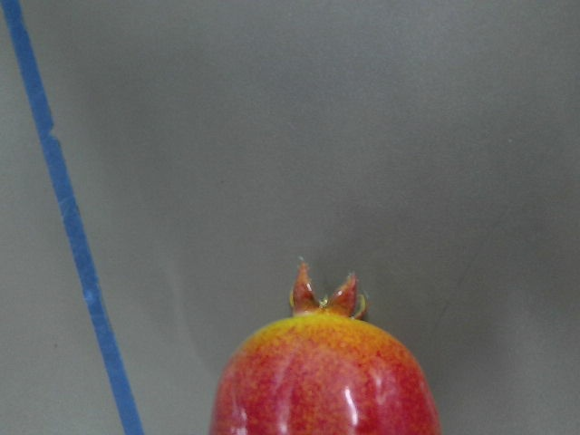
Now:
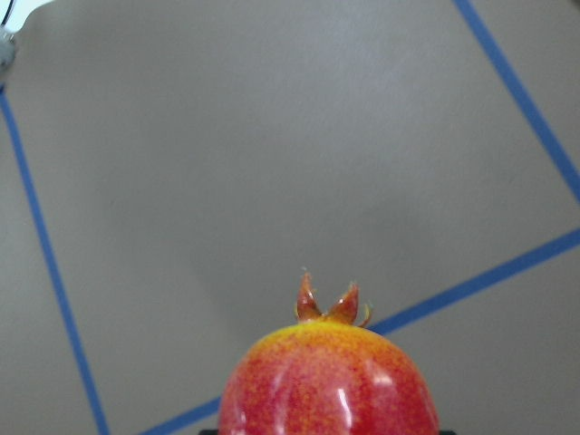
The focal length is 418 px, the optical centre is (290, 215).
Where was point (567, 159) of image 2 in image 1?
out of view
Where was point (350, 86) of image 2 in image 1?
out of view
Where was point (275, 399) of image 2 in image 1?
moved
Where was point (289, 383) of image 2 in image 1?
moved
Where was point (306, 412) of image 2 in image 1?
moved
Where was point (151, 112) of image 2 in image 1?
out of view
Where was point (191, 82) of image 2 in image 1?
out of view
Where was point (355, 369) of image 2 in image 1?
moved
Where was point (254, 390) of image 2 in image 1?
moved
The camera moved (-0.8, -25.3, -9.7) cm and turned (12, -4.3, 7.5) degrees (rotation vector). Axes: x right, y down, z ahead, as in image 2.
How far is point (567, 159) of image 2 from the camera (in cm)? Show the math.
Match in image 1: out of view, so can't triangulate
Depth ≈ 28.6 cm
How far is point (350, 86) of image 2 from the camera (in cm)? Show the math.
Match in image 1: out of view, so can't triangulate
Depth ≈ 33.1 cm
